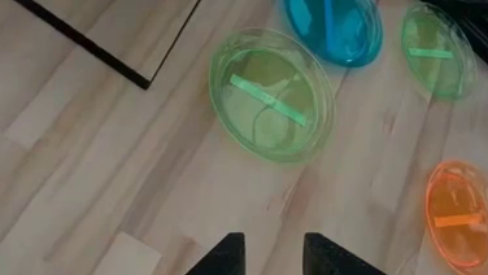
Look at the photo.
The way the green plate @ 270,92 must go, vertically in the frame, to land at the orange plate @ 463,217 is down.
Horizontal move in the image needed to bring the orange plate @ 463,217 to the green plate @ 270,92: left.
